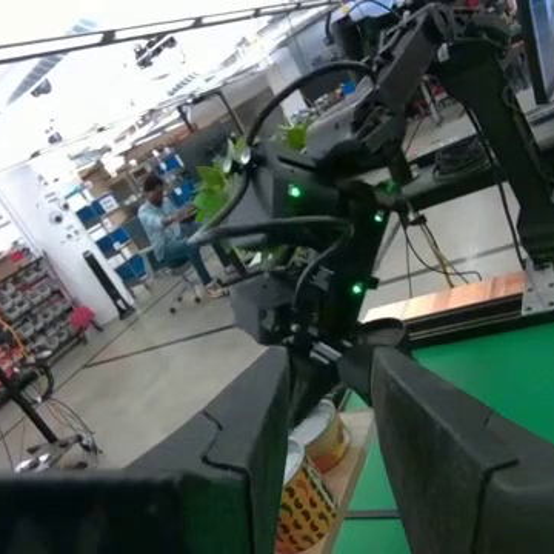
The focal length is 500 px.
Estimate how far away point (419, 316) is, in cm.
89.8
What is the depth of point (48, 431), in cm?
331.8
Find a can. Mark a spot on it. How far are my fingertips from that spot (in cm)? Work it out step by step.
Where the fingertips would meet: at (332, 368), depth ≈ 11.0 cm
Can: at (320, 433), depth ≈ 42.2 cm
Forward = object depth - fingertip depth = 42.2 - 11.0 = 31.2 cm
Right of the fingertips ≈ 1.9 cm
Down from the fingertips ≈ 10.9 cm
Straight-line distance = √(forward² + right² + down²) = √(31.2² + 1.9² + 10.9²) = 33.1 cm
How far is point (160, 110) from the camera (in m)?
5.20
